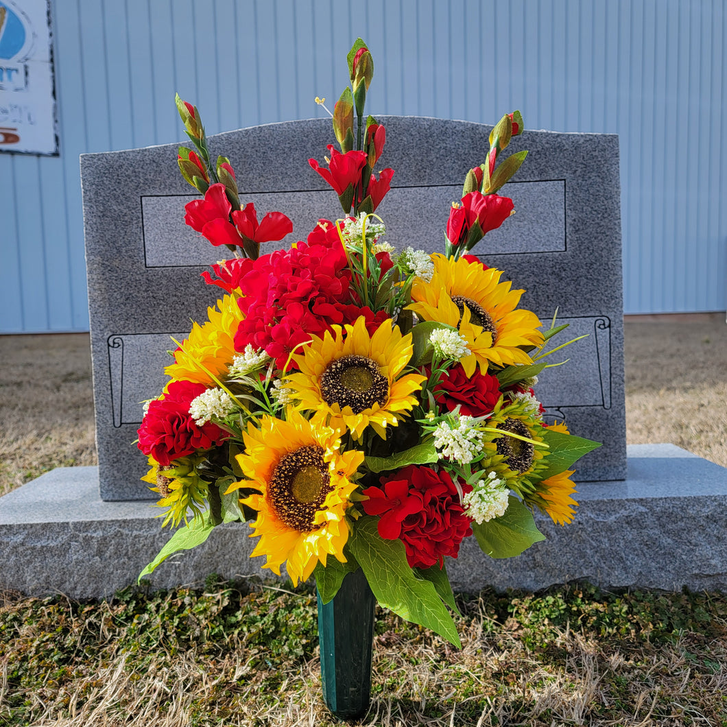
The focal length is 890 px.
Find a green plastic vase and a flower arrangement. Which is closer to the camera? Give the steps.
Green plastic vase: pixel (347, 645), depth ≈ 115.1 cm
Flower arrangement: pixel (361, 383), depth ≈ 90.5 cm
Comparison: 90.5 < 115.1
Answer: flower arrangement
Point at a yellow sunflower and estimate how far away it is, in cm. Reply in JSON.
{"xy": [298, 492], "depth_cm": 89.1}
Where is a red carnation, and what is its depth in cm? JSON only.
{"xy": [421, 514], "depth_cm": 90.4}
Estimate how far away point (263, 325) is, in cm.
90.0
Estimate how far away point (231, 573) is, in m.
1.623
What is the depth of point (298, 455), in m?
0.899
